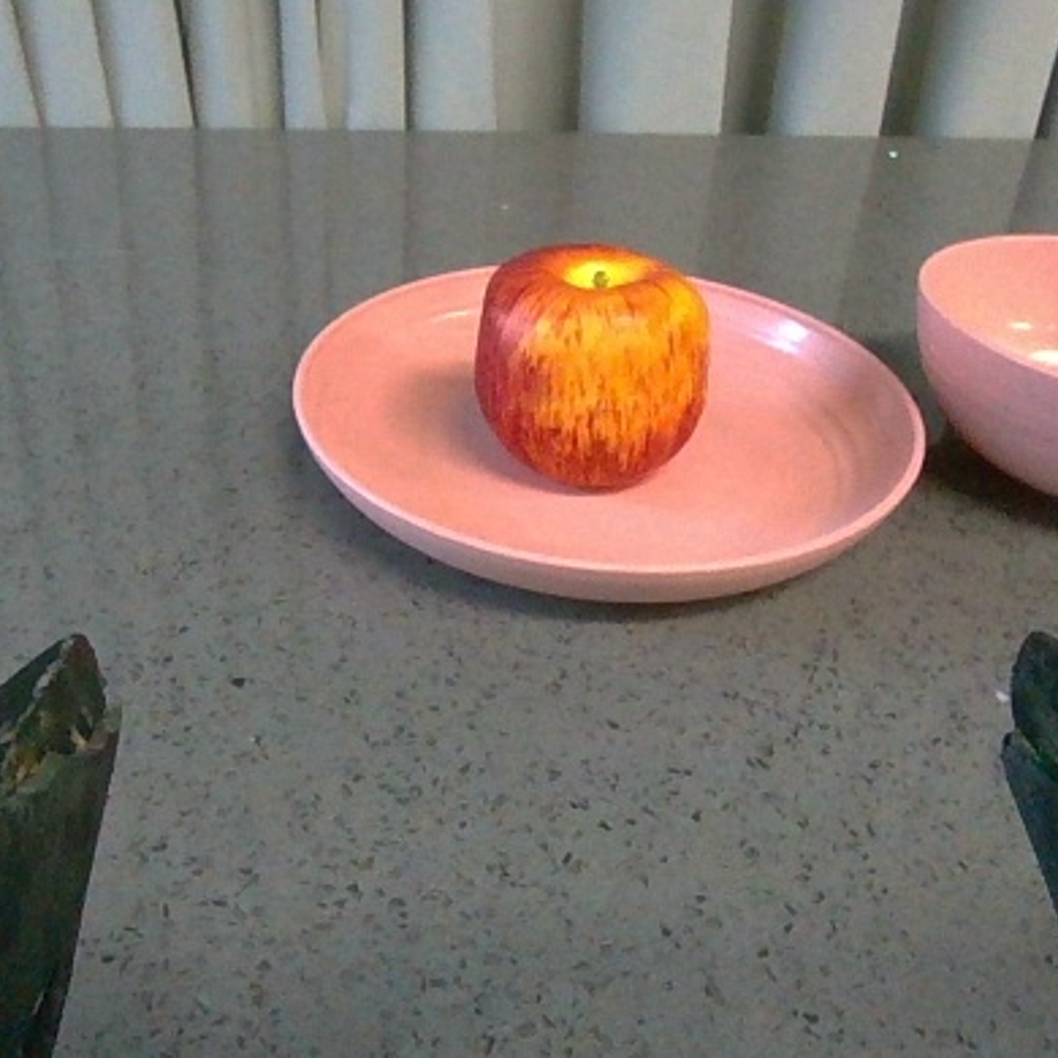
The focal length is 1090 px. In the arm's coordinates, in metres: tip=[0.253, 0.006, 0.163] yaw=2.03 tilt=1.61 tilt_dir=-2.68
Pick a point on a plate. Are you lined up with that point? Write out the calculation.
Plate: pixel (769, 492)
Spot straight below the gripper: below the picture
Error right in the picture ≈ 0.095 m
Error up in the picture ≈ 0.205 m
Picture right, in the arm's axes = (cos(yaw), sin(yaw)) = (cos(2.03), sin(2.03)) = (-0.443, 0.896)
Picture up, in the arm's axes = (-sin(yaw), cos(yaw)) = (-0.896, -0.443)
Move = error right · picture right + error up · picture up = 0.095 · (-0.443, 0.896) + 0.205 · (-0.896, -0.443) = (-0.226, -0.006) m
Goal = tip + move = (0.253, 0.006) + (-0.226, -0.006) = (0.027, 0.000) m
Distance to move = √((-0.226)² + (-0.006)²) = 0.226 m
Lined up (within 0.02 m)? 0.226 ≥ 0.02, so no
